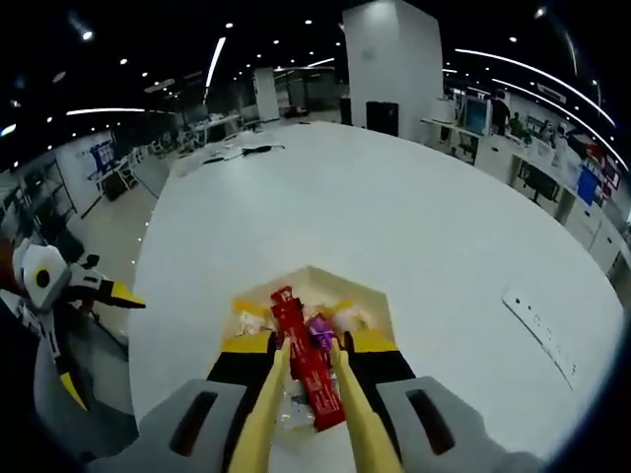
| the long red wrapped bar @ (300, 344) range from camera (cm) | 20.8 |
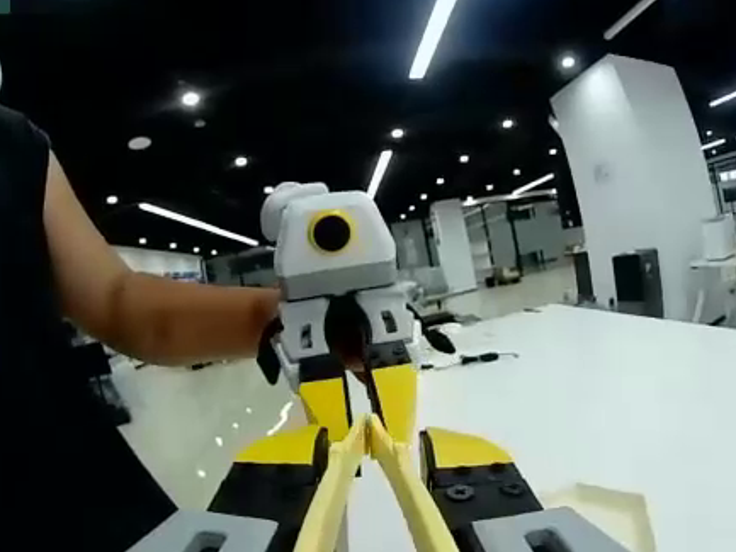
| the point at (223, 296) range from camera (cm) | 32.4 |
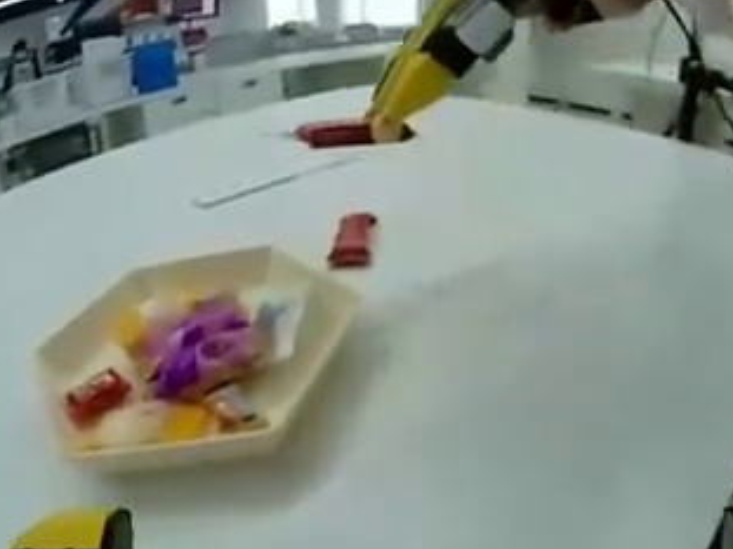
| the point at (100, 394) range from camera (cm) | 26.3 |
